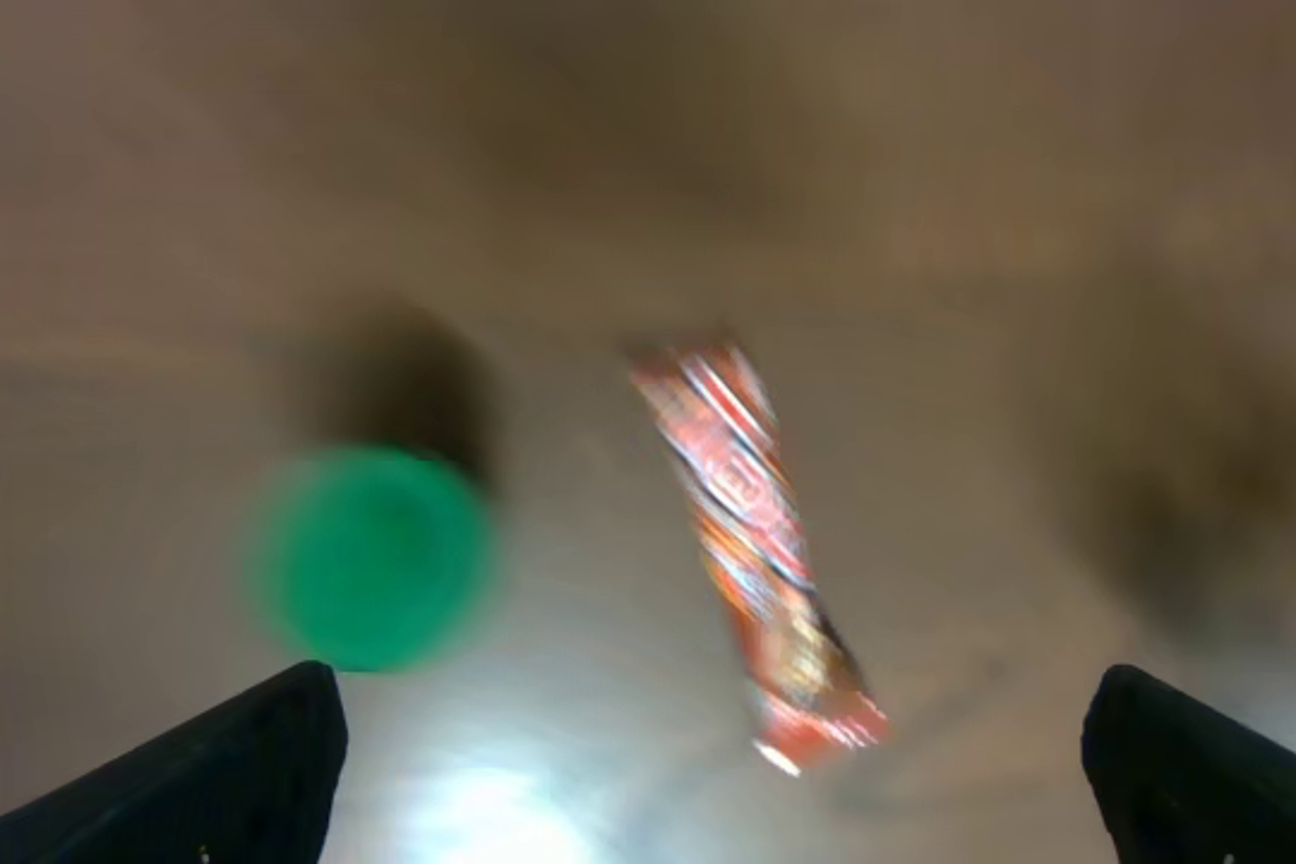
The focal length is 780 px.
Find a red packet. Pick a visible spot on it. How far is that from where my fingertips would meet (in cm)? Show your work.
Where the fingertips would meet: pixel (702, 708), depth: about 9.5 cm
Red packet: pixel (817, 716), depth: about 33.7 cm
Ahead = object depth - fingertip depth = 33.7 - 9.5 = 24.2 cm
Right of the fingertips: about 4.7 cm
Down from the fingertips: about 8.9 cm
Distance = sqrt(ahead^2 + right^2 + down^2) = sqrt(24.2^2 + 4.7^2 + 8.9^2) = 26.2 cm
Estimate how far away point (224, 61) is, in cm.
28.3
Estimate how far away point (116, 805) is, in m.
0.063
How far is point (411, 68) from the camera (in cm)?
29.8
